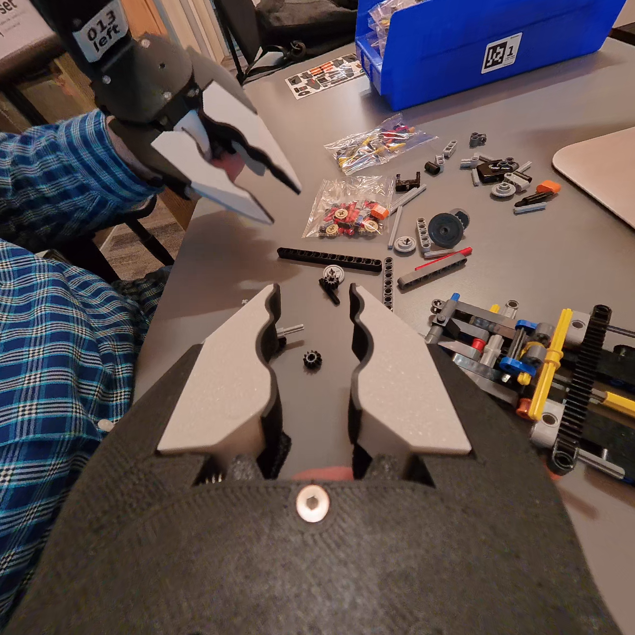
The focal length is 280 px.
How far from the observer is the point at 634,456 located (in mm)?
125

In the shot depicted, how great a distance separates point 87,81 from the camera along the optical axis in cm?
53.8

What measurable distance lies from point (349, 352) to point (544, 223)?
0.190m

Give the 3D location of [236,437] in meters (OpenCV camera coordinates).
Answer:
(-0.019, 0.028, 0.065)

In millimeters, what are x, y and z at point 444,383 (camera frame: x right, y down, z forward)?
(36, 19, 79)

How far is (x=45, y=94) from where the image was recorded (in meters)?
1.800

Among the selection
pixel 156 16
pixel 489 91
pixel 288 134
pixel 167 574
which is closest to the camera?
pixel 167 574

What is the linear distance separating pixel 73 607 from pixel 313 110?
581 millimetres

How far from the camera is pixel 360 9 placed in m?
0.434

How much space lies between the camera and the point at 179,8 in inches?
136.58

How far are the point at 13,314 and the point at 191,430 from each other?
0.214 m

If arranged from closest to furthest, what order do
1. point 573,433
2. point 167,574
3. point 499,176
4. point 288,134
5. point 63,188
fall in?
point 167,574, point 573,433, point 499,176, point 63,188, point 288,134

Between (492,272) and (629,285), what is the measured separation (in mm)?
77

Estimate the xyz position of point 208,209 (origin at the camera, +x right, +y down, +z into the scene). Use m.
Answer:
(-0.143, -0.142, 0.359)

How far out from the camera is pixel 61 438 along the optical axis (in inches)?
6.03

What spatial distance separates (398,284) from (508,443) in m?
0.165

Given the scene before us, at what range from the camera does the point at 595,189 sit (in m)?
0.225

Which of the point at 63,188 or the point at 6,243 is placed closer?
the point at 6,243

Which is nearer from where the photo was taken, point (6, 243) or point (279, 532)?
point (279, 532)

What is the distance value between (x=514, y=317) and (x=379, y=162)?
0.755ft

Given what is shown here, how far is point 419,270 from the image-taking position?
0.215 metres

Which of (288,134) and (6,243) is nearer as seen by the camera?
(6,243)

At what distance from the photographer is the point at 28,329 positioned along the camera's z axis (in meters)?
0.179
